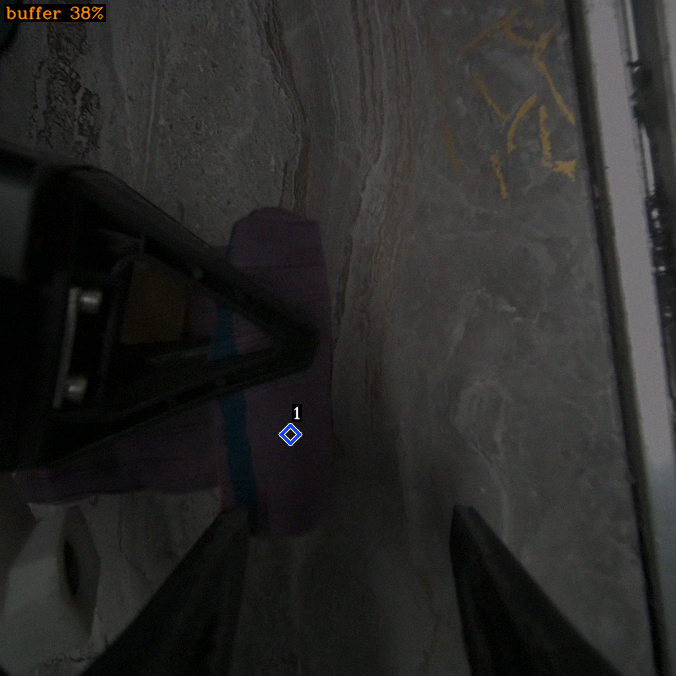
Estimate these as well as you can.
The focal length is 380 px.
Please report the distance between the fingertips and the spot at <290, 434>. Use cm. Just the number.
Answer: 4.1
